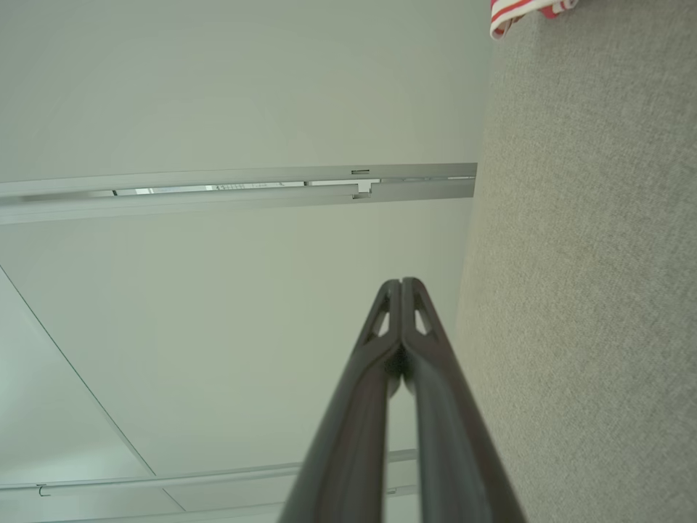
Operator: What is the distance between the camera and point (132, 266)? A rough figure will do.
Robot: Roughly 0.76 metres from the viewpoint.
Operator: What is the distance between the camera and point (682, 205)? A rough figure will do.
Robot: Roughly 0.13 metres from the viewpoint.
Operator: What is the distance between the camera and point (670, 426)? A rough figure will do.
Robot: Roughly 0.14 metres from the viewpoint.
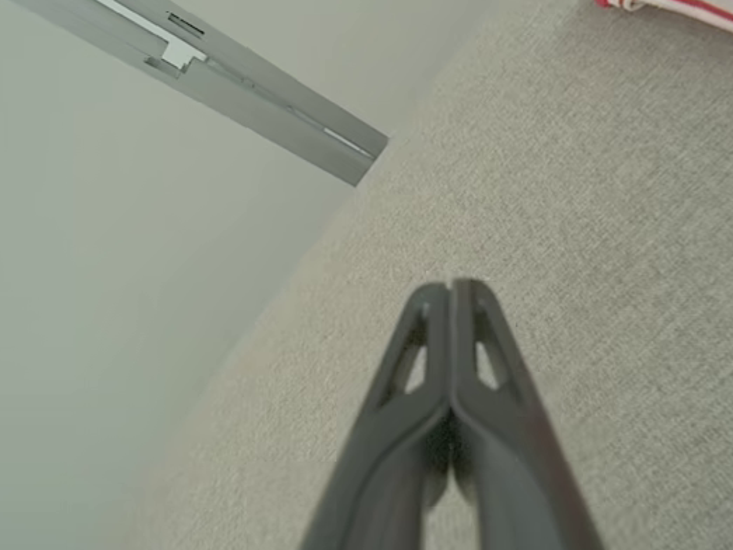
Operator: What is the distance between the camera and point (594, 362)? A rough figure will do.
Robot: Roughly 0.21 metres from the viewpoint.
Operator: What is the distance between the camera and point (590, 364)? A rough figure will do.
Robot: Roughly 0.21 metres from the viewpoint.
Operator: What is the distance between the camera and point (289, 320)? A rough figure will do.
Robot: Roughly 0.43 metres from the viewpoint.
